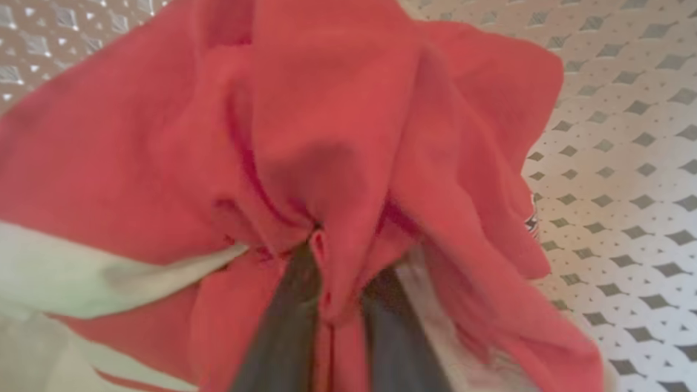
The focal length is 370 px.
closest to lens, the point at column 560, row 191 or the point at column 672, row 348: the point at column 672, row 348
the point at column 547, row 178 camera depth: 16 centimetres
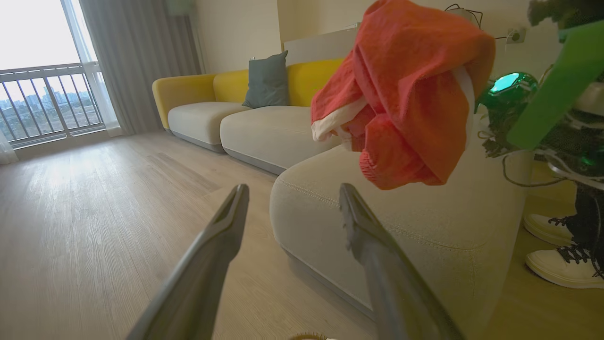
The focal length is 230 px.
closest to lens, the hanging clothing at column 405, row 94 or the seat at column 424, row 226: the hanging clothing
the yellow-backed sofa at column 245, row 123 camera depth: 149 centimetres
